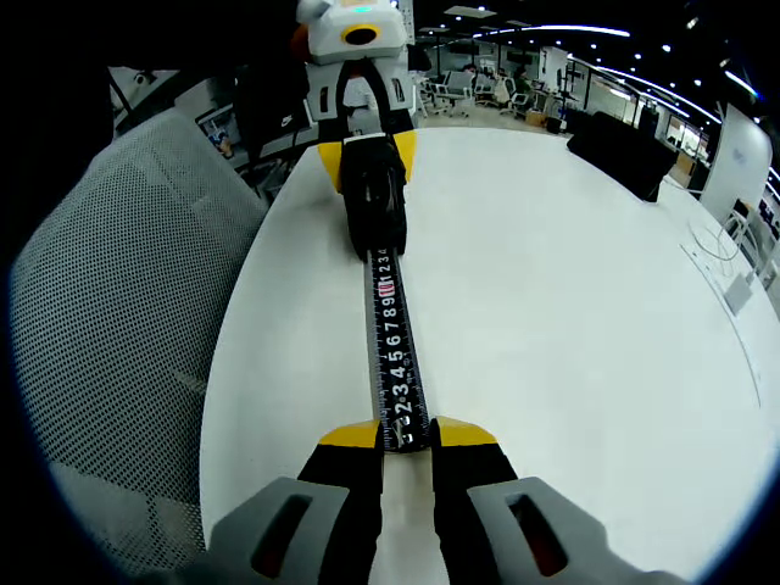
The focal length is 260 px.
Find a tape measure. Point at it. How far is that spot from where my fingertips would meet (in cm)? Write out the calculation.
Where the fingertips would meet: pixel (407, 417), depth ≈ 12.5 cm
Tape measure: pixel (396, 371), depth ≈ 13.6 cm
Forward = object depth − fingertip depth = 13.6 − 12.5 = 1.1 cm
Right of the fingertips ≈ -0.6 cm
Down from the fingertips ≈ -2.3 cm
Straight-line distance = √(forward² + right² + down²) = √(1.1² + (-0.6)² + (-2.3)²) = 2.6 cm
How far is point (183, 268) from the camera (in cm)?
17.3
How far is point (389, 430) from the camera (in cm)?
11.3
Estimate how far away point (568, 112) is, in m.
2.954
